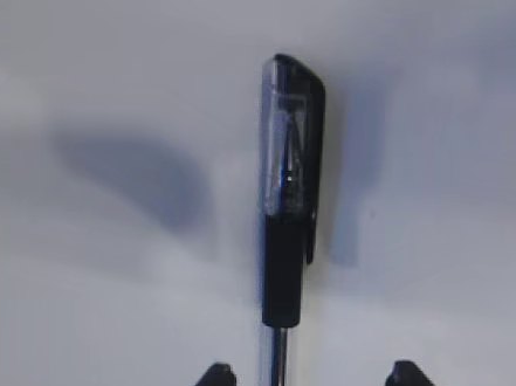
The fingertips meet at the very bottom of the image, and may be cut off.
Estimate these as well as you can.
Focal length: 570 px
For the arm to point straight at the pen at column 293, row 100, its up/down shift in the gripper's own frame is 2 inches up.
